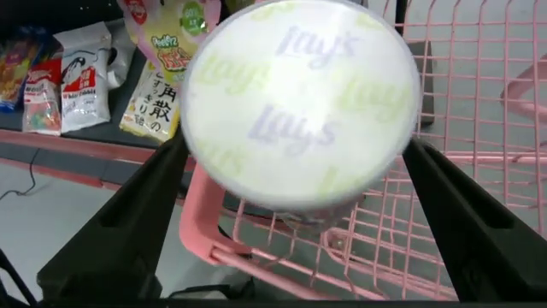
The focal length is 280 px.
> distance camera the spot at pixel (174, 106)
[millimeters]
497 mm
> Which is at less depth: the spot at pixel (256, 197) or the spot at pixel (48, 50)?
the spot at pixel (256, 197)
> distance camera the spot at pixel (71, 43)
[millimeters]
607 mm
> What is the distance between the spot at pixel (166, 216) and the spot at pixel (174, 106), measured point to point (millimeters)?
432 mm
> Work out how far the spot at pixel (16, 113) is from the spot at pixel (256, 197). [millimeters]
870 mm
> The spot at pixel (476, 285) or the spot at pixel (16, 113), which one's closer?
the spot at pixel (476, 285)
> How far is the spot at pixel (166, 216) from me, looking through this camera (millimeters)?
99 mm
